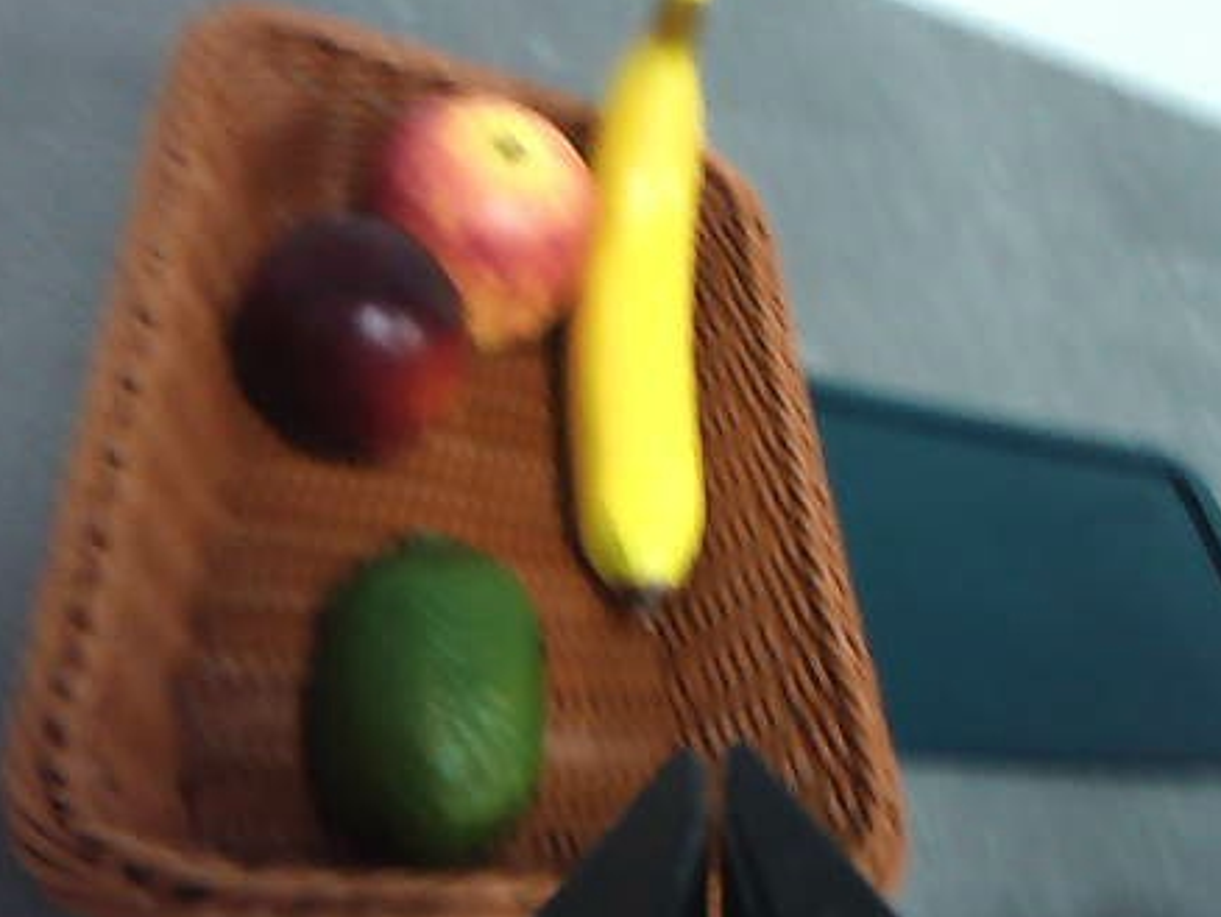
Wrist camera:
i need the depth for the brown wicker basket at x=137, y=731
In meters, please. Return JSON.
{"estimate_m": 0.272}
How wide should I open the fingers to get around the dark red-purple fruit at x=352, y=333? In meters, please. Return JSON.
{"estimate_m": 0.059}
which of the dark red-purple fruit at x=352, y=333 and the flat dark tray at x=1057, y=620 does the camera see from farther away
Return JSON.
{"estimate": "flat dark tray"}
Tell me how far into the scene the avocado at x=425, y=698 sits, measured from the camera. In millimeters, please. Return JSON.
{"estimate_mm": 274}
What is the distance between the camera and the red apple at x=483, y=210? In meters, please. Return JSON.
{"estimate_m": 0.363}
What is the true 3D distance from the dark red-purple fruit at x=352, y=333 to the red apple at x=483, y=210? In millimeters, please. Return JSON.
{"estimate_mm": 60}
